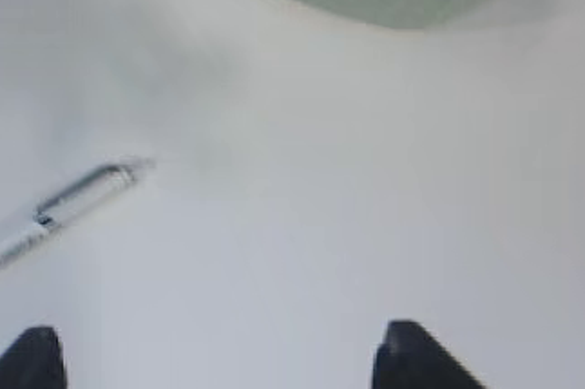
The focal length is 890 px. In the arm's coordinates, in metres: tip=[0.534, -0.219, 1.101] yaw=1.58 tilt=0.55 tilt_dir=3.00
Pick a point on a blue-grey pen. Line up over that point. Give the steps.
Blue-grey pen: pixel (26, 232)
Where the gripper would land: (142, 291)
Gap right in the image ≈ -0.056 m
Gap up in the image ≈ 0.029 m
Image right, in the arm's axes = (cos(yaw), sin(yaw)) = (cos(1.58), sin(1.58)) = (-0.009, 1.000)
Image up, in the arm's axes = (-sin(yaw), cos(yaw)) = (-1.000, -0.009)
Move = gap right × image right + gap up × image up = -0.056 × (-0.009, 1.000) + 0.029 × (-1.000, -0.009) = (-0.028, -0.056) m
New position = tip + move = (0.534, -0.219) + (-0.028, -0.056) = (0.506, -0.275) m
Distance to move = √((-0.028)² + (-0.056)²) = 0.063 m
Lined up before moving (within 0.02 m)? 0.063 ≥ 0.02, so no
